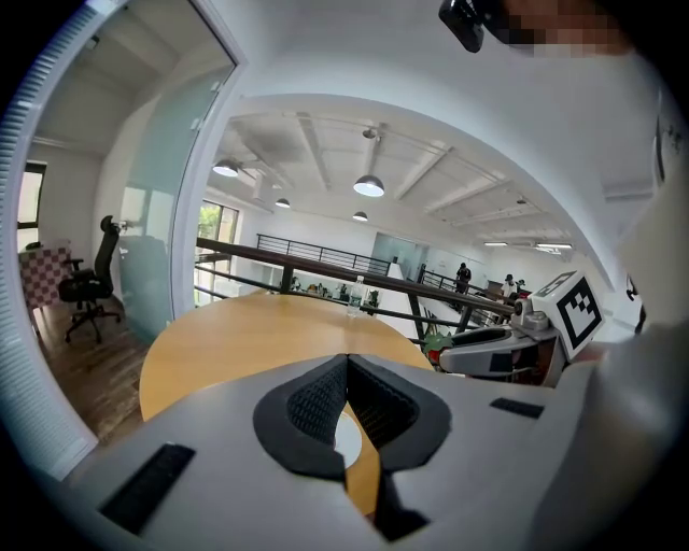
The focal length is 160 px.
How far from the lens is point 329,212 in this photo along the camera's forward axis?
6594mm

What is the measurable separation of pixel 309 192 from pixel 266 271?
12.995 feet

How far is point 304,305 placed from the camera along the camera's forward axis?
907 mm

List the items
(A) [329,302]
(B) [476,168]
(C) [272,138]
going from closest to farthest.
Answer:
1. (A) [329,302]
2. (B) [476,168]
3. (C) [272,138]

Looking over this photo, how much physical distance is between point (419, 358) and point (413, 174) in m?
5.488

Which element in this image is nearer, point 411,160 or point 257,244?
point 411,160

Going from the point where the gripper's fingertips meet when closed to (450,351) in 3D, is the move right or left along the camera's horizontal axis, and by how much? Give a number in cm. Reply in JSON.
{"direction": "right", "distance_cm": 10.8}

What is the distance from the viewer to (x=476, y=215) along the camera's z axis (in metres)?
5.287

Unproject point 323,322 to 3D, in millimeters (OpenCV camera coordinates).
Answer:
(-103, 236, 753)

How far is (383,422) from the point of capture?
0.210 feet

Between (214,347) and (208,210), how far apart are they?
6344mm

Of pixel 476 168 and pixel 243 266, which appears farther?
pixel 243 266

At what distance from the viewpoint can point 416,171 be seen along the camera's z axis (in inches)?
167.29

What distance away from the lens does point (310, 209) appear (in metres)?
6.608

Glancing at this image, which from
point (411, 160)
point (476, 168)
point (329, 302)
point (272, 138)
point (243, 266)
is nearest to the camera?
point (329, 302)

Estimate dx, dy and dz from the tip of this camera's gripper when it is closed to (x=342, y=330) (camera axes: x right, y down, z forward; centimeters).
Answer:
(-1.8, 20.9, 60.0)

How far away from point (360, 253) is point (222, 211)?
5724 mm

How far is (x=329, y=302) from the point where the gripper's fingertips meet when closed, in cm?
92.6

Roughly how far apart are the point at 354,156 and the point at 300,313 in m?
4.942

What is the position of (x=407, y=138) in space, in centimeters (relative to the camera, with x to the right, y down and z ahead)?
(130.1, -282.3, 268.7)

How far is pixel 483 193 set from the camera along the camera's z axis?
3694 mm

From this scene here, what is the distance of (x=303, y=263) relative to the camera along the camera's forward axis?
104.5 centimetres

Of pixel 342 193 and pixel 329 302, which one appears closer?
pixel 329 302

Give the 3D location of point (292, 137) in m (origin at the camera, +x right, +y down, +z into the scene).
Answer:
(-1.353, -3.496, 3.333)

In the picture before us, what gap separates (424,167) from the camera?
367.0cm

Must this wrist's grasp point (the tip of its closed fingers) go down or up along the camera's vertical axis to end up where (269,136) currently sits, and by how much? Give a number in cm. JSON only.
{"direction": "up", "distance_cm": 362.4}

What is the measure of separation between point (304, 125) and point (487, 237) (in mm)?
8497
